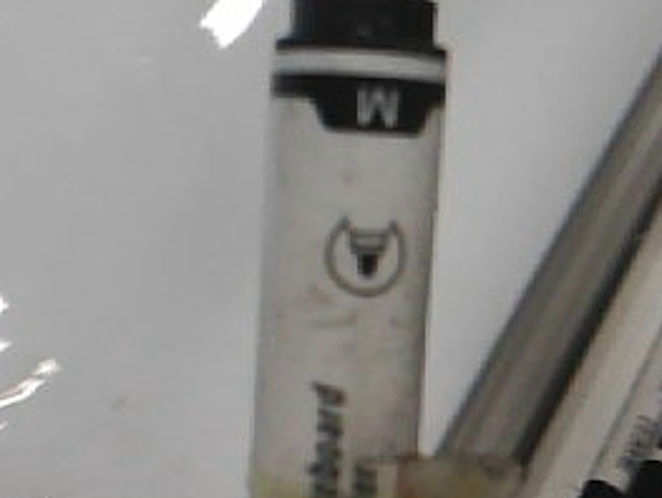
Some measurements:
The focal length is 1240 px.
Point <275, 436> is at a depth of 102 mm.
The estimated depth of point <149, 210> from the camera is 273 mm.
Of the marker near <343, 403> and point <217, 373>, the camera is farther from point <217, 373>.
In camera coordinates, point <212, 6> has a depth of 292 mm.
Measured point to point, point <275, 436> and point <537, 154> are 237 mm apart.
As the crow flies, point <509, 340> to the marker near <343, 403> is 216 mm.
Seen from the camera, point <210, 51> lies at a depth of 289 mm.
